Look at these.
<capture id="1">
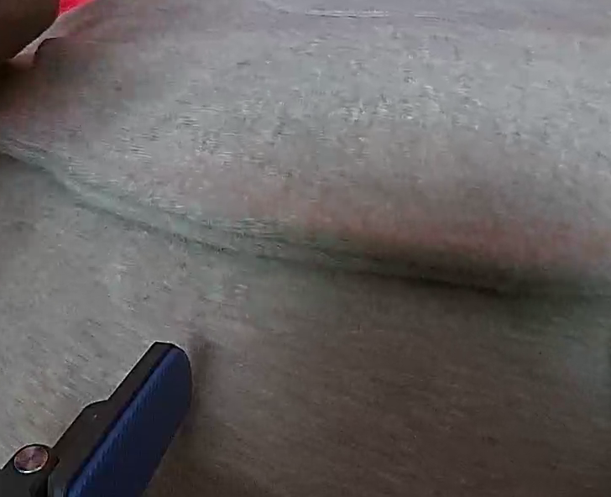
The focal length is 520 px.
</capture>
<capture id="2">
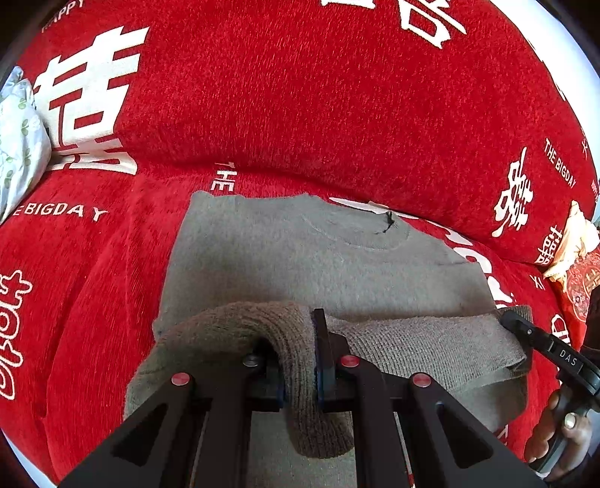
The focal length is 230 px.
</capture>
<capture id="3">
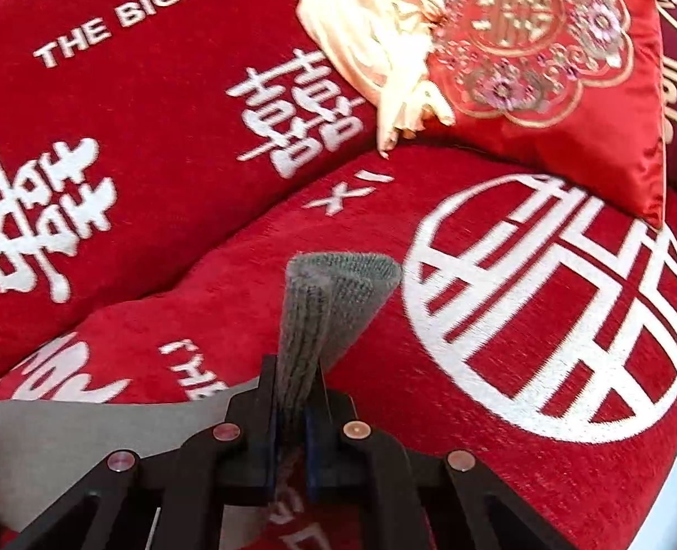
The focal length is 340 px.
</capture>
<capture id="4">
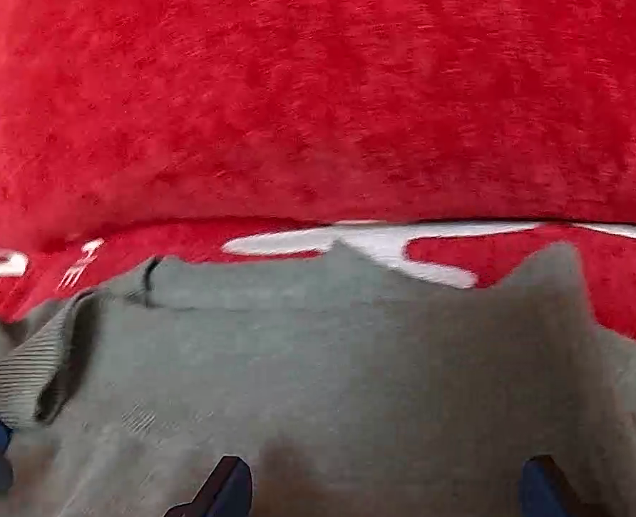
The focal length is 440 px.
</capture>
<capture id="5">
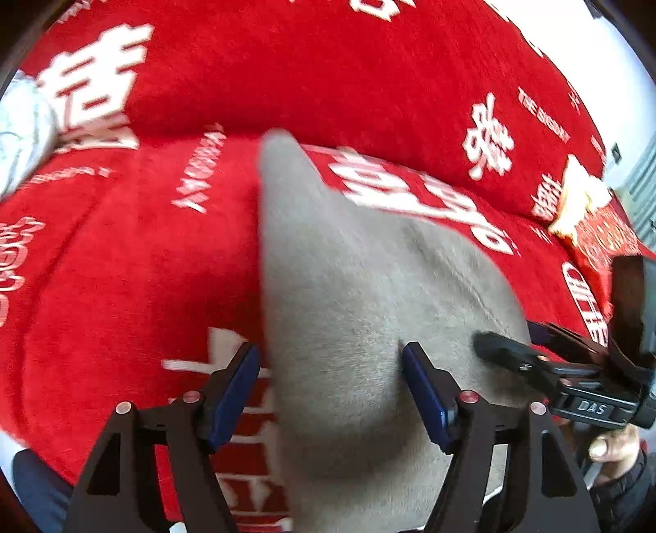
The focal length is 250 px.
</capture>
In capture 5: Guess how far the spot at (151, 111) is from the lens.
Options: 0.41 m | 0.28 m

0.28 m

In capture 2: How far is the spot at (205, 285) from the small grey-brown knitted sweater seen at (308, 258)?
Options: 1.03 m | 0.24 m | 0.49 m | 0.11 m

0.11 m

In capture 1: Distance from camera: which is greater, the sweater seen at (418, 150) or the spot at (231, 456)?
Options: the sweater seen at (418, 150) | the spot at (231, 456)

the sweater seen at (418, 150)

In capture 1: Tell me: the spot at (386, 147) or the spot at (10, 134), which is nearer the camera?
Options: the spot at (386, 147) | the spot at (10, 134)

the spot at (386, 147)

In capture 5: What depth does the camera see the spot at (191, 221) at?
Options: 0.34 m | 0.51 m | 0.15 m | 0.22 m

0.22 m

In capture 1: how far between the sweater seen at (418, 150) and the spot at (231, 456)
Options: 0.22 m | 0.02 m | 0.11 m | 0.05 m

0.11 m

